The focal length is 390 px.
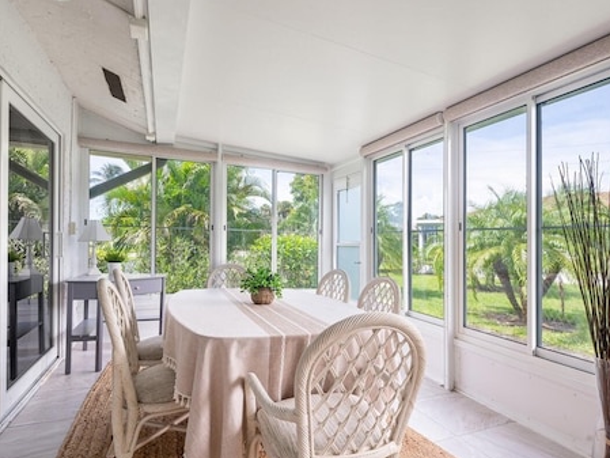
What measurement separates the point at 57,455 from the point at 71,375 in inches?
54.6

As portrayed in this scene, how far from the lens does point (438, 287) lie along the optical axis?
3454 millimetres

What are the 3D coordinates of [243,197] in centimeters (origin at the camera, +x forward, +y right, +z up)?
(514, -78, 40)

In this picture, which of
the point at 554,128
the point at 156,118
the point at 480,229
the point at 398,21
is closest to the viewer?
the point at 398,21

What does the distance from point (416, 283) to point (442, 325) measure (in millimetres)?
597

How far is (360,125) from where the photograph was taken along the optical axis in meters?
3.88

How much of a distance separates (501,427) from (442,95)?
7.68 ft

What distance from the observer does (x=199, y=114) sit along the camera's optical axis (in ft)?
13.1

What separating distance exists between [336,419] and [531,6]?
201 centimetres

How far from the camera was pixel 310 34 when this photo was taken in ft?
7.60

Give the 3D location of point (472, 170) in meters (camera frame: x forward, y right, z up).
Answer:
(3.08, 1.34, 0.47)

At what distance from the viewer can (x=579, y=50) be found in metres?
2.09

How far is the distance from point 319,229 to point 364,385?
14.1 ft

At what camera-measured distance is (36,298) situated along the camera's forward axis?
3.16m

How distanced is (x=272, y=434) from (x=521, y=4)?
7.07 ft

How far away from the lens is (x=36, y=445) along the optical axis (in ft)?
7.27

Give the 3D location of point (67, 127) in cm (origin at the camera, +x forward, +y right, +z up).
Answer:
(396, -231, 99)

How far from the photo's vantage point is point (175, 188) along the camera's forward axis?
4.84 metres

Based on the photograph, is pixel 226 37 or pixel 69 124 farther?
pixel 69 124

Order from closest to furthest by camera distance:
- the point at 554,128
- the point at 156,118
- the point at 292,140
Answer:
the point at 554,128
the point at 156,118
the point at 292,140

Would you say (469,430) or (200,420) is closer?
(200,420)

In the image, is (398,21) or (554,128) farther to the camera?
(554,128)

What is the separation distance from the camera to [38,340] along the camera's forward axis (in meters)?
3.24
